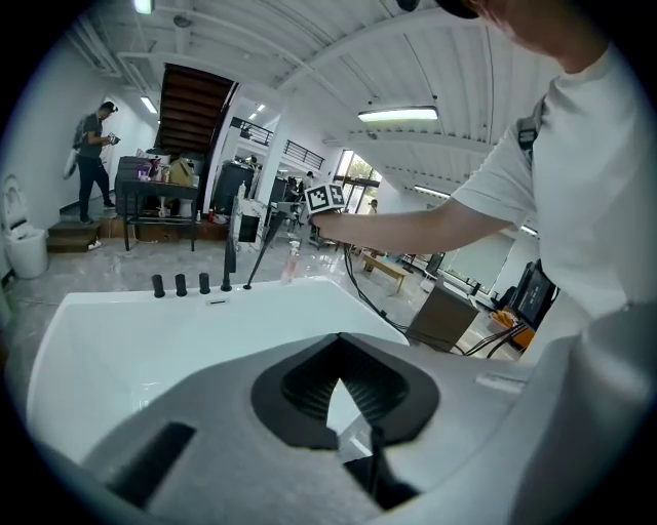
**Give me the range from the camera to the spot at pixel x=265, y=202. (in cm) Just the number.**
256.3

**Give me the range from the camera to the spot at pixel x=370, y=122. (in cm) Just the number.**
237.2

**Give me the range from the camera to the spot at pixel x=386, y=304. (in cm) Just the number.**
239.9

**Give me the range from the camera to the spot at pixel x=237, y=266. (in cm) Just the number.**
188.8

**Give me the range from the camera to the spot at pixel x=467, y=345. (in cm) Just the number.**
180.3

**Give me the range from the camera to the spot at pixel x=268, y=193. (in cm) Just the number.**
252.3

